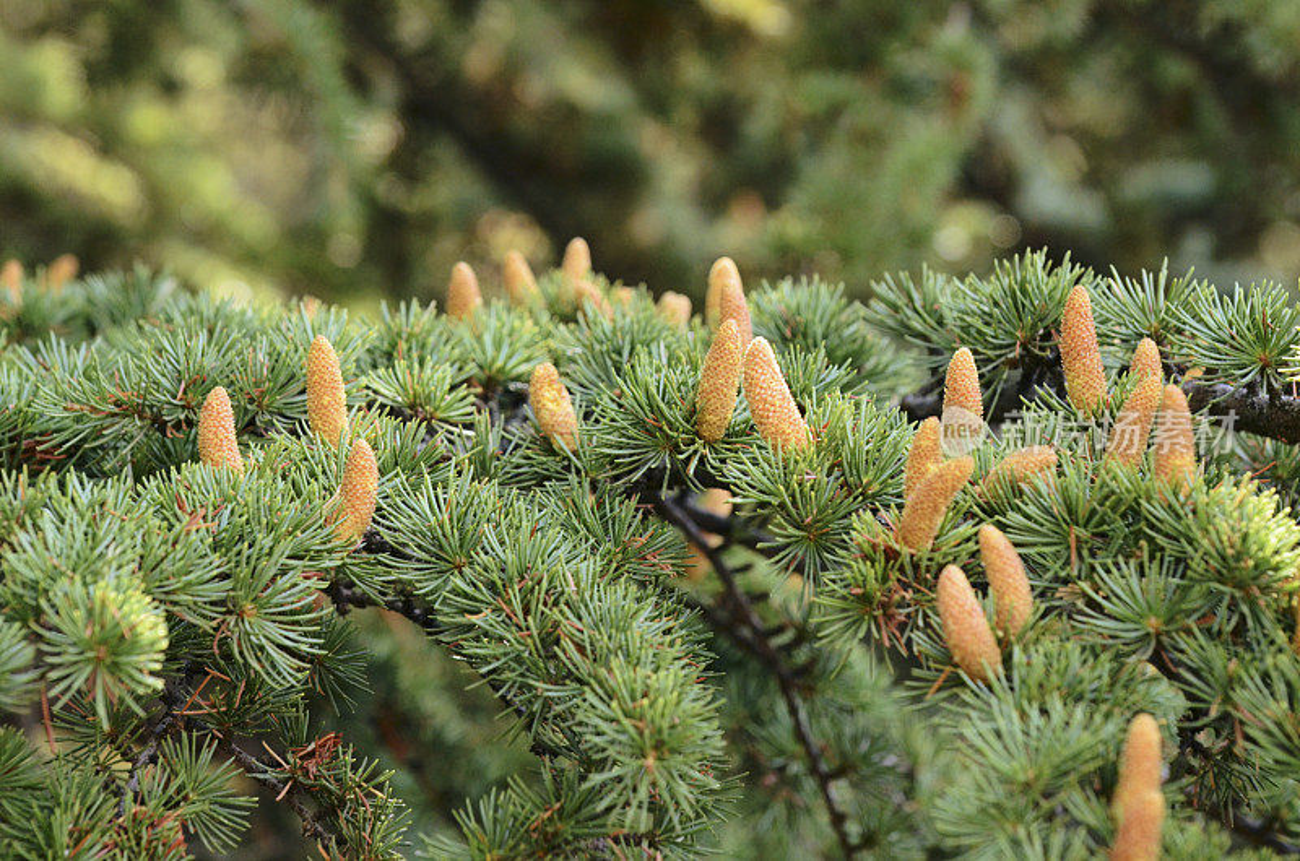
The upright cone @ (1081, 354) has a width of 1.3 cm.
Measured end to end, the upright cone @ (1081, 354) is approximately 4.3 cm.
